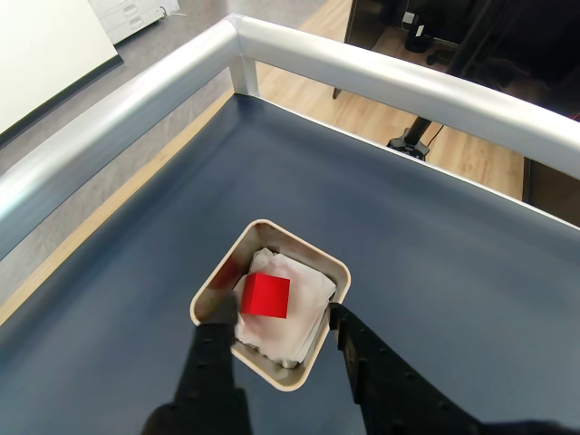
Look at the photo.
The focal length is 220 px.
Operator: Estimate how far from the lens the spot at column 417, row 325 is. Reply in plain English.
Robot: That's 201 millimeters.
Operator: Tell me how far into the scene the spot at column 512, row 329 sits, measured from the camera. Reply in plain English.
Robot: Roughly 200 millimeters from the viewpoint.
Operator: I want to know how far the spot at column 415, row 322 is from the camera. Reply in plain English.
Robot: Roughly 203 millimeters from the viewpoint.
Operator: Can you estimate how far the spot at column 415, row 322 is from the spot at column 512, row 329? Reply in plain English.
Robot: About 90 millimeters apart.
